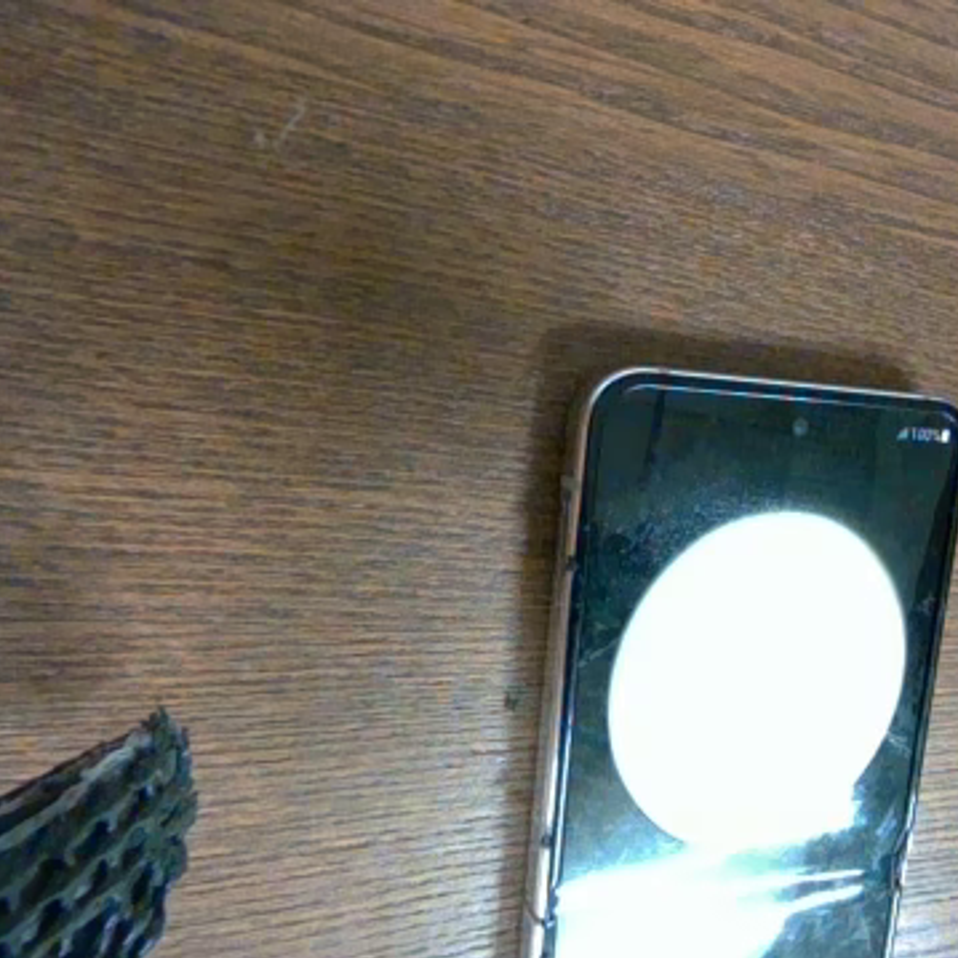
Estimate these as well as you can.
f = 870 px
Next target the phone at (759, 492): what gripper-frame move gets the fingertips there? Measure in centimeters. Reply in plain English.
The displacement from the fingertips to the phone at (759, 492) in the end-effector frame is 2.3 cm right, 1.3 cm up and 4.6 cm forward.
